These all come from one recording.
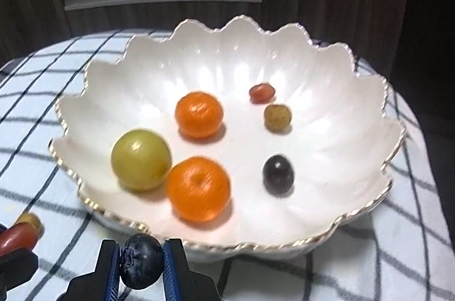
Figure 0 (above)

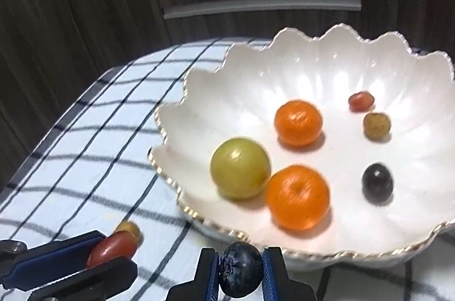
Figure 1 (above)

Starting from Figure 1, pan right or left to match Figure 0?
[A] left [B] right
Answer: [B]
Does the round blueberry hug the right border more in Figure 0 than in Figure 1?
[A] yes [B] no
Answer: [B]
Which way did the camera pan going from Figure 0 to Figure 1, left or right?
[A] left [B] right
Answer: [A]
